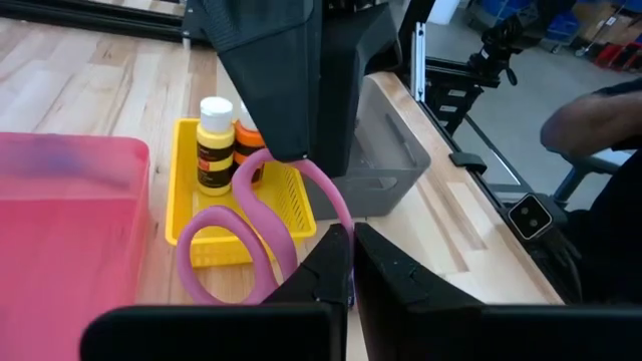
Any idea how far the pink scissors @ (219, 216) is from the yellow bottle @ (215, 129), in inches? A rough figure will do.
7 inches
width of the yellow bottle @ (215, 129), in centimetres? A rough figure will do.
3 centimetres
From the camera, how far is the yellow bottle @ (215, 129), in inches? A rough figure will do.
11 inches
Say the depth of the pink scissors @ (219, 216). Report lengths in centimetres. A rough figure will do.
13 centimetres
